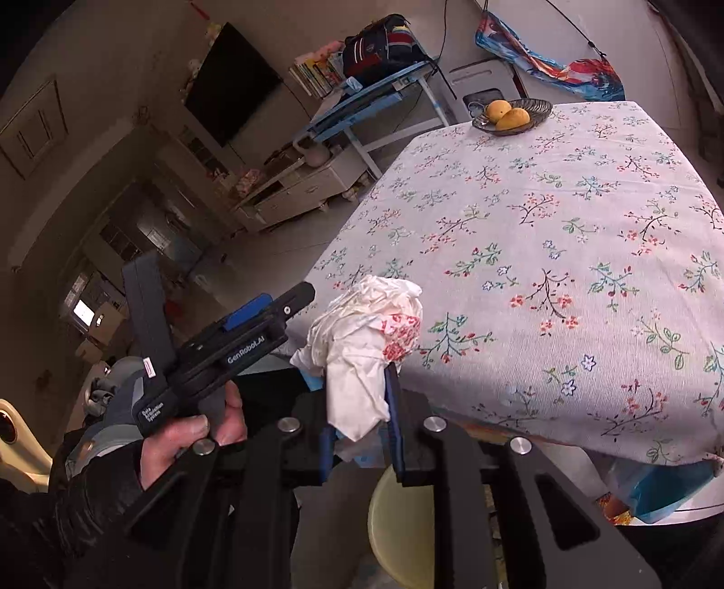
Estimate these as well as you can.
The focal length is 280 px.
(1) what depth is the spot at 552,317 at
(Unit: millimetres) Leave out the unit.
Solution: 145
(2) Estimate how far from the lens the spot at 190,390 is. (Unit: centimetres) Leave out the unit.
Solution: 13.9
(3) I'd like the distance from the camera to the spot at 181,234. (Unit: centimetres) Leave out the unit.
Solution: 388.1
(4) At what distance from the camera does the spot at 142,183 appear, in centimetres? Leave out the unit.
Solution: 319.0
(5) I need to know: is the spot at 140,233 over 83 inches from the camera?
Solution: Yes.
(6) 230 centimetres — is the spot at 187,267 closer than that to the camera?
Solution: No.
